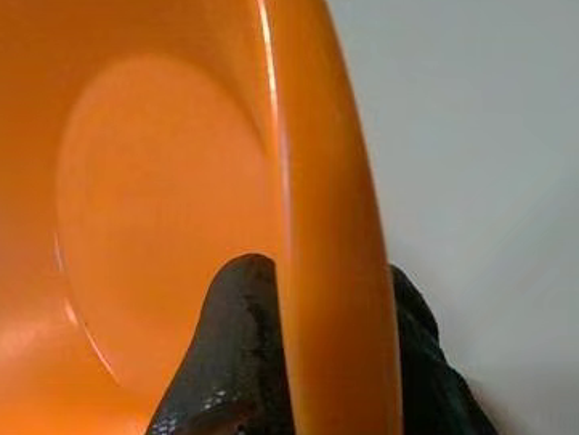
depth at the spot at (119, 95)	6 inches
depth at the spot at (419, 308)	3 inches
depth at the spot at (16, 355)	7 inches
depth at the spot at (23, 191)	7 inches
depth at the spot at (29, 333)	7 inches
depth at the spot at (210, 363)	3 inches
